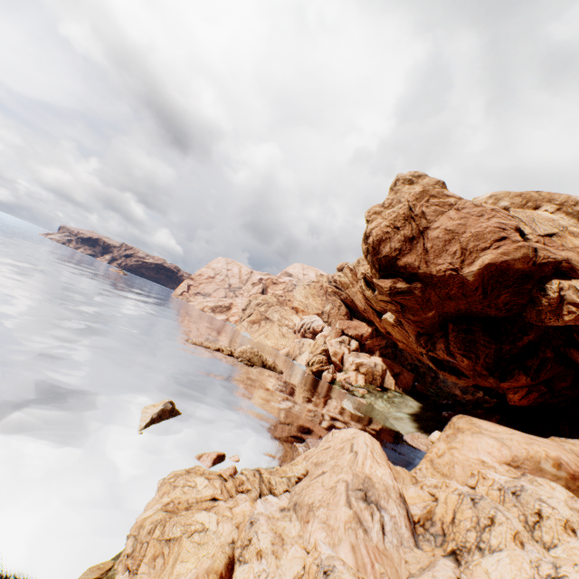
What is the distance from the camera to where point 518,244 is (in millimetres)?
30984

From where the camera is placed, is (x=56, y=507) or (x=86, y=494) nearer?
(x=56, y=507)

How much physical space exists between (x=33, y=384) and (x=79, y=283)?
162 feet

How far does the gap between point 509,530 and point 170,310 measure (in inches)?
2976

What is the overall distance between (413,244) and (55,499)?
38786mm

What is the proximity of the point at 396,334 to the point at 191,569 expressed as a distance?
5975 centimetres

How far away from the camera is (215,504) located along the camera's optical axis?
30.3ft

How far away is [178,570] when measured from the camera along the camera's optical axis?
22.3 feet

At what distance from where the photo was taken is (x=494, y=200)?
144 feet

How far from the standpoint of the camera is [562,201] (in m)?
40.0

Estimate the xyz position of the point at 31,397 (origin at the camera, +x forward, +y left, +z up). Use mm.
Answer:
(14898, 13292, -5564)

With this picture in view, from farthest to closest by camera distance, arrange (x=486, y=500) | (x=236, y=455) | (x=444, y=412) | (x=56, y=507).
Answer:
(x=444, y=412), (x=236, y=455), (x=56, y=507), (x=486, y=500)

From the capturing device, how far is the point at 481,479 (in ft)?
29.1

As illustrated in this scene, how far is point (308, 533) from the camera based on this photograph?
24.6 ft

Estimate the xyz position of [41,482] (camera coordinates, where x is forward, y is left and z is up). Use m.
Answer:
(10.30, 8.84, -6.88)

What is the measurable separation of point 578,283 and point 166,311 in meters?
71.4

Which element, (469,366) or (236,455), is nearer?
(236,455)

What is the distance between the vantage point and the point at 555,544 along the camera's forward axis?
275 inches

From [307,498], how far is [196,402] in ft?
55.8

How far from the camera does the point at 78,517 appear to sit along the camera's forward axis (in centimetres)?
958

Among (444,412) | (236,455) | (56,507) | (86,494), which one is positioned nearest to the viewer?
(56,507)

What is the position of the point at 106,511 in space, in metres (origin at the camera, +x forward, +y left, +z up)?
(10.23, 6.47, -7.85)
